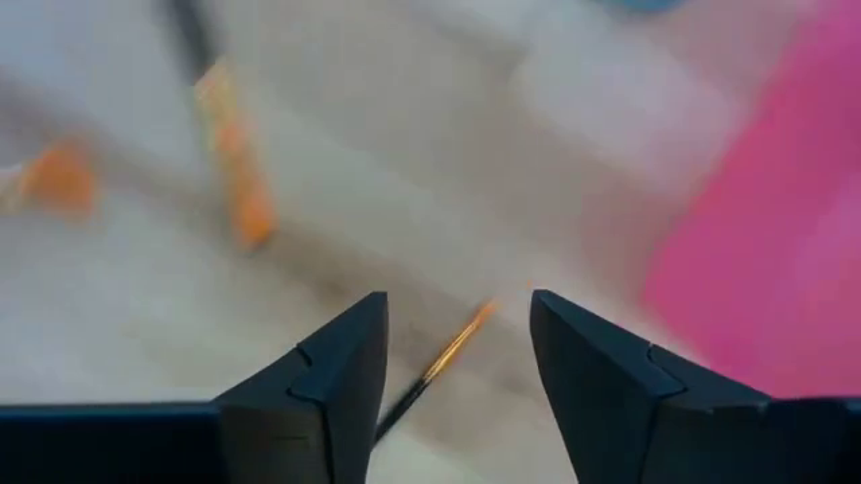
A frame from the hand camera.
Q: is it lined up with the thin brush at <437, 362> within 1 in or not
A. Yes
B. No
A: B. No
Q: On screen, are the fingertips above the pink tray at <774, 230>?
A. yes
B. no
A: B. no
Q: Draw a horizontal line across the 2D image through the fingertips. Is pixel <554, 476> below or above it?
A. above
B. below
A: B. below
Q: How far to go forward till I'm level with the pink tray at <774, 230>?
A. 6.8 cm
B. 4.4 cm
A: A. 6.8 cm
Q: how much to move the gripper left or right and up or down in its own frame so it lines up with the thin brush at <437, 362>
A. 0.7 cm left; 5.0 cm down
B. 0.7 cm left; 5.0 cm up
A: A. 0.7 cm left; 5.0 cm down
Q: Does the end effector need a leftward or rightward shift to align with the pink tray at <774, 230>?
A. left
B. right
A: B. right
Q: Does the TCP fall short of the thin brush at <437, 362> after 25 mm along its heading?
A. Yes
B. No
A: A. Yes
